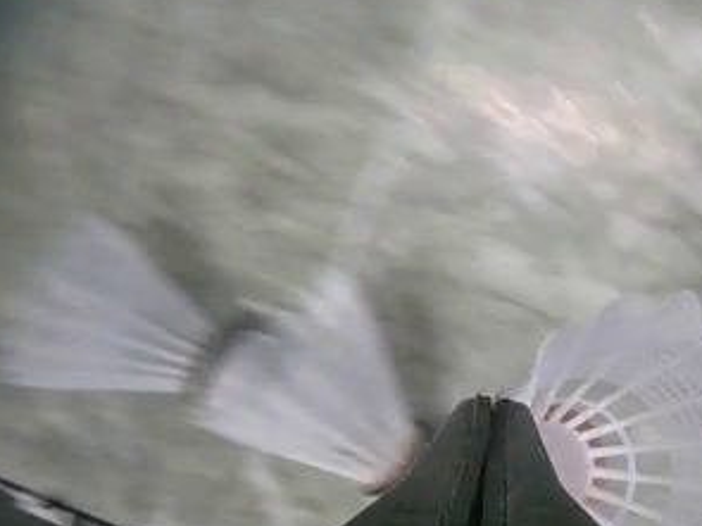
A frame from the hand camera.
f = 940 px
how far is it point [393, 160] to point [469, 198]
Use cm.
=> 2.6 centimeters.
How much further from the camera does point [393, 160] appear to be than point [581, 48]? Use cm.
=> 4.4 centimeters.
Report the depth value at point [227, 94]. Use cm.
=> 30.7 centimeters.
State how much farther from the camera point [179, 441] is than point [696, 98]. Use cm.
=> 15.9 centimeters.
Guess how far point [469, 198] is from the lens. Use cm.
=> 27.3 centimeters.
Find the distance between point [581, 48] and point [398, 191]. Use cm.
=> 7.4 centimeters.
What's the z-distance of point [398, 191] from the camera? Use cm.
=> 28.6 centimeters.
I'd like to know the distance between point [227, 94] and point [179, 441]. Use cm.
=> 15.0 centimeters.
